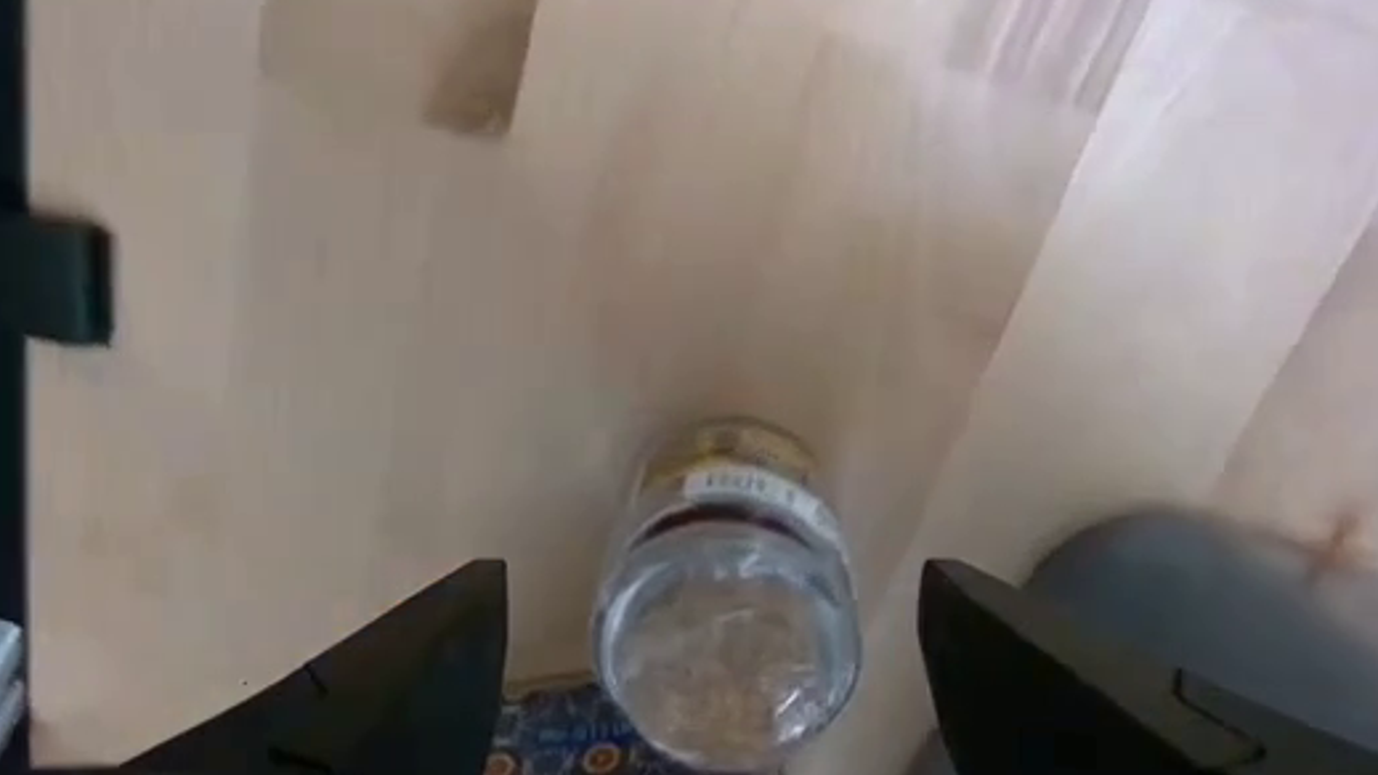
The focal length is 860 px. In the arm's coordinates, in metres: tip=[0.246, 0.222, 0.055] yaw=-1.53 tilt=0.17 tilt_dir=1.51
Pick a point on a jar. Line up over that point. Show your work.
Jar: pixel (726, 617)
Where the gripper would land: (724, 551)
Offset right in the picture ≈ 0.002 m
Offset up in the picture ≈ -0.009 m
Picture right, in the arm's axes = (cos(yaw), sin(yaw)) = (cos(-1.53), sin(-1.53)) = (0.041, -0.999)
Picture up, in the arm's axes = (-sin(yaw), cos(yaw)) = (0.999, 0.041)
Move = offset right × picture right + offset up × picture up = 0.002 × (0.041, -0.999) + (-0.009) × (0.999, 0.041) = (-0.009, -0.002) m
Target = tip + move = (0.246, 0.222) + (-0.009, -0.002) = (0.237, 0.220) m
Length of the move = √((-0.009)² + (-0.002)²) = 0.009 m
Lined up to begin with (within 0.02 m)? 0.009 < 0.02, so yes
